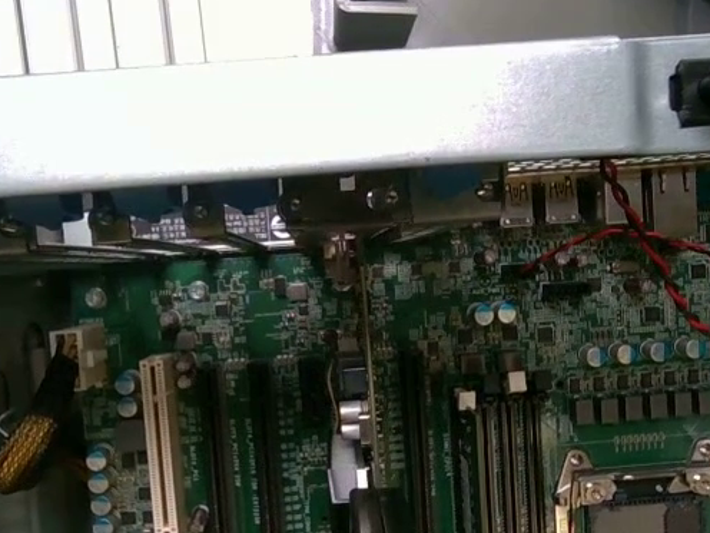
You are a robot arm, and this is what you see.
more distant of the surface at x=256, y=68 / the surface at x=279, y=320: the surface at x=279, y=320
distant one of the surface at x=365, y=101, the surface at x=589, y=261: the surface at x=589, y=261
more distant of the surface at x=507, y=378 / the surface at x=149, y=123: the surface at x=507, y=378
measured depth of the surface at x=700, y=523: 23.8cm
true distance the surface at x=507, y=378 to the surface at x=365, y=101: 16.4cm
